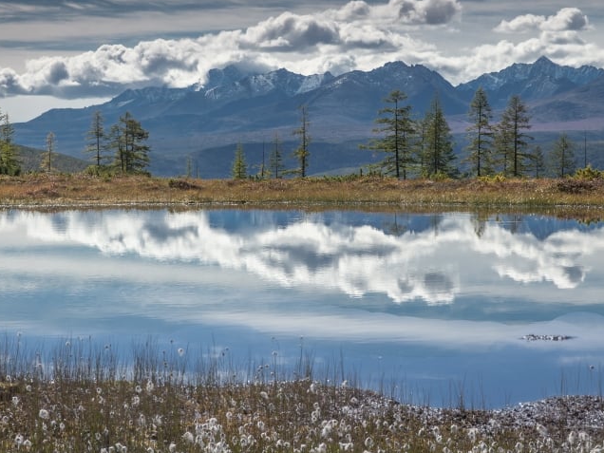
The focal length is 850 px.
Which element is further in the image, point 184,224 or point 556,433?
point 184,224

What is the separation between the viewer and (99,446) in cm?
1100

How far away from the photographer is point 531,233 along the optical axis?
151 ft

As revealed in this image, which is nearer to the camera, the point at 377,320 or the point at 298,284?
the point at 377,320

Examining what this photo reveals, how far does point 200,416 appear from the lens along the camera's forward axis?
12821 millimetres

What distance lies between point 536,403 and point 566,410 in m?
0.57

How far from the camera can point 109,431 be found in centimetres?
1144

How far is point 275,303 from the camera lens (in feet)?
81.5

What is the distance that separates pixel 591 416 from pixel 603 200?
5818 centimetres

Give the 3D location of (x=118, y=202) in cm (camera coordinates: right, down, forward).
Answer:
(-1538, -199, 7126)

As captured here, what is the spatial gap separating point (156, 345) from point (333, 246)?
2182 cm

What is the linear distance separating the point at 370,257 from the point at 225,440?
2584 cm

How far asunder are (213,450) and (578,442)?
15.5 ft

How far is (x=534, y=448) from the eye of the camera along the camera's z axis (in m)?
10.8

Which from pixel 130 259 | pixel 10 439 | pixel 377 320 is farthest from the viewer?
pixel 130 259

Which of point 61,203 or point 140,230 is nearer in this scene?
point 140,230

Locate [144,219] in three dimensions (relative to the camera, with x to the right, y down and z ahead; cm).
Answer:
(-1010, -43, 5476)

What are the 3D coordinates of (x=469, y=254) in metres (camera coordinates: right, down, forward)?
(7.20, 1.22, 36.73)

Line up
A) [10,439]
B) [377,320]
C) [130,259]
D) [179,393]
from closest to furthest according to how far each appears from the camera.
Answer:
[10,439], [179,393], [377,320], [130,259]

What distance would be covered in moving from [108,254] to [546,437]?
89.9 ft

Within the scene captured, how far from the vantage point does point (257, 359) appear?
17284 millimetres

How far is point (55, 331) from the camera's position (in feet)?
67.3

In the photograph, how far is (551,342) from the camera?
19822 millimetres
